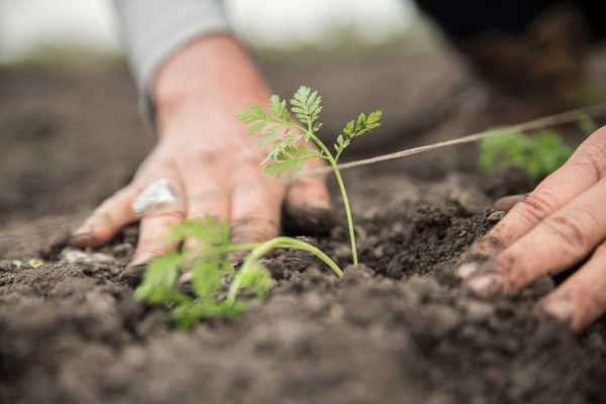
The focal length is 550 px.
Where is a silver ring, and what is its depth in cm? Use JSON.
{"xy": [156, 198], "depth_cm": 30.4}
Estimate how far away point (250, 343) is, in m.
0.191
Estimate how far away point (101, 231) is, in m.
0.302
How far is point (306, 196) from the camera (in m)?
0.311
